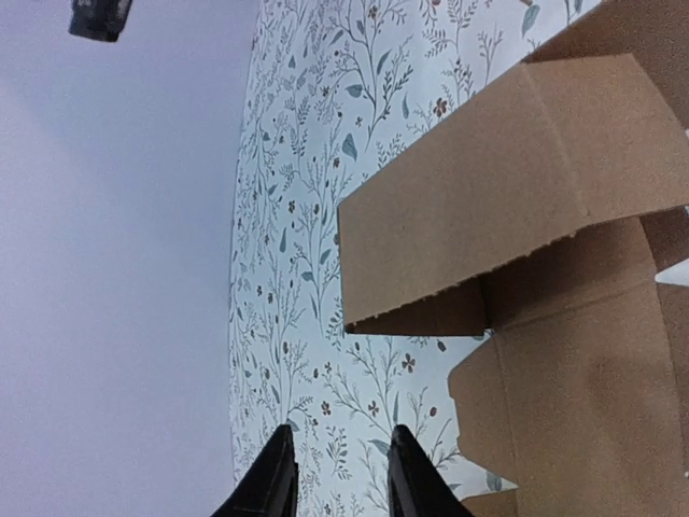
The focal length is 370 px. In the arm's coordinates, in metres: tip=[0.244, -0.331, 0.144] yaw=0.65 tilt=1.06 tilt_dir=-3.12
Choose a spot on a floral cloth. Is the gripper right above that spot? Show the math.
Floral cloth: pixel (352, 78)
Going straight down, the gripper lands at: (553, 364)
Error right in the image: about -0.184 m
Error up in the image: about 0.257 m
Image right, in the arm's axes = (cos(yaw), sin(yaw)) = (cos(0.65), sin(0.65)) = (0.796, 0.605)
Image up, in the arm's axes = (-sin(yaw), cos(yaw)) = (-0.605, 0.796)
Move = error right * image right + error up * image up = -0.184 * (0.796, 0.605) + 0.257 * (-0.605, 0.796) = (-0.302, 0.093) m
Goal = tip + move = (0.244, -0.331) + (-0.302, 0.093) = (-0.058, -0.238) m
Length of the move = sqrt((-0.302)^2 + 0.093^2) = 0.316 m
Lined up (within 0.02 m)? 0.316 >= 0.02, so no
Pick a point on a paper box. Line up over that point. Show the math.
Paper box: pixel (524, 223)
Going straight down, the gripper lands at: (553, 364)
Error right in the image: about 0.036 m (measured parallel to the ground, though from here the point appears left of the landing spot)
Error up in the image: about 0.059 m
Image right, in the arm's axes = (cos(yaw), sin(yaw)) = (cos(0.65), sin(0.65)) = (0.796, 0.605)
Image up, in the arm's axes = (-sin(yaw), cos(yaw)) = (-0.605, 0.796)
Move = error right * image right + error up * image up = 0.036 * (0.796, 0.605) + 0.059 * (-0.605, 0.796) = (-0.007, 0.069) m
Goal = tip + move = (0.244, -0.331) + (-0.007, 0.069) = (0.237, -0.262) m
Length of the move = sqrt((-0.007)^2 + 0.069^2) = 0.069 m
Lined up before the move (within 0.02 m)? 0.069 >= 0.02, so no
